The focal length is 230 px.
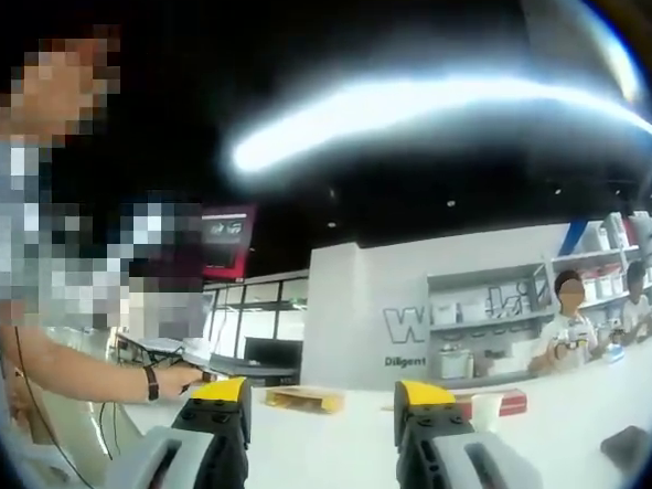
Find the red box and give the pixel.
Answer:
(510, 403)

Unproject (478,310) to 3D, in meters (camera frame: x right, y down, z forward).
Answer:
(1.881, 0.763, 2.383)

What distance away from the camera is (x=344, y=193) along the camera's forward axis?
2899 millimetres

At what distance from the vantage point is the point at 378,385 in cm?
241.2

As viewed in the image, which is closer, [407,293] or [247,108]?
[247,108]

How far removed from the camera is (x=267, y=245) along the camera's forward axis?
3.852 m

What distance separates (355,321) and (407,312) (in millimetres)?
683

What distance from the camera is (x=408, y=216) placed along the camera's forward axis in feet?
10.272

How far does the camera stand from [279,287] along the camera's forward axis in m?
4.504

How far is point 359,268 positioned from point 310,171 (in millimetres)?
1490

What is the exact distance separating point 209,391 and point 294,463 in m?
0.256

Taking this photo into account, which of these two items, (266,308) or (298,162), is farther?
(266,308)

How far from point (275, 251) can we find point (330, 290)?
1.296 meters

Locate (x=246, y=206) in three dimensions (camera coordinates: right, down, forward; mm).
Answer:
(-350, -171, 998)

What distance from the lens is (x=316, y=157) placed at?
2439 millimetres

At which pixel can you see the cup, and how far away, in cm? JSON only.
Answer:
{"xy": [487, 410], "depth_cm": 30.5}

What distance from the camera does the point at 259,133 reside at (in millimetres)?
2001

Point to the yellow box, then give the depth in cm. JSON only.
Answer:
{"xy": [303, 399], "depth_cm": 61.5}

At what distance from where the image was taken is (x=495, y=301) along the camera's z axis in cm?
232.7

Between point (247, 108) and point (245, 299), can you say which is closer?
point (247, 108)
